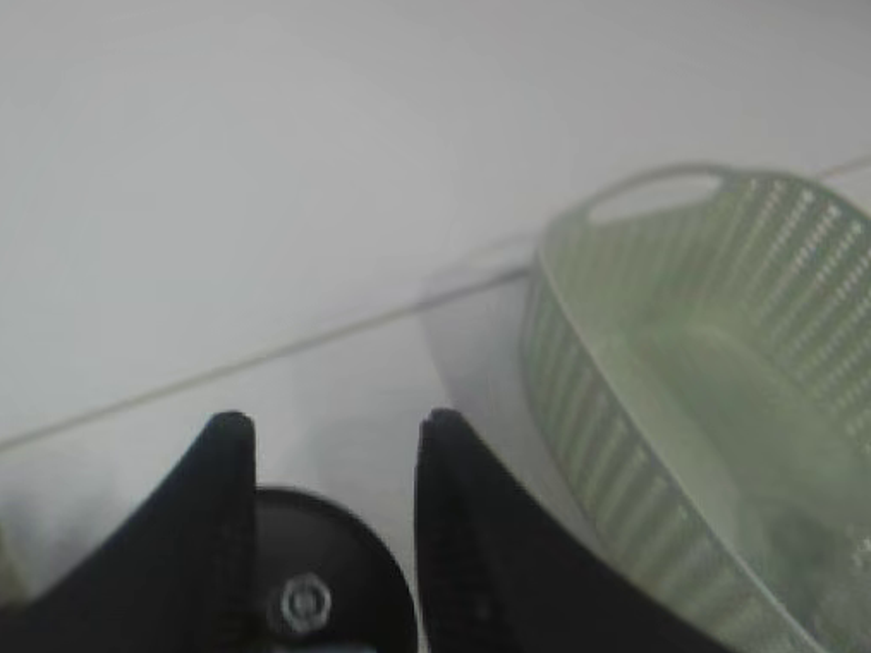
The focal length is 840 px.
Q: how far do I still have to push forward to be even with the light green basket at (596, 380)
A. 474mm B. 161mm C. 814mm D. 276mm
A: B
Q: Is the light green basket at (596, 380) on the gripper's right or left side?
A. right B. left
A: A
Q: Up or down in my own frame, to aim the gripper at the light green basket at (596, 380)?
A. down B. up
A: A
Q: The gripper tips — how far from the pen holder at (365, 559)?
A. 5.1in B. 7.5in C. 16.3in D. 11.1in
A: A
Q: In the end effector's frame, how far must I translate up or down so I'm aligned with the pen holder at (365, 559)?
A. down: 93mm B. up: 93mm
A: A
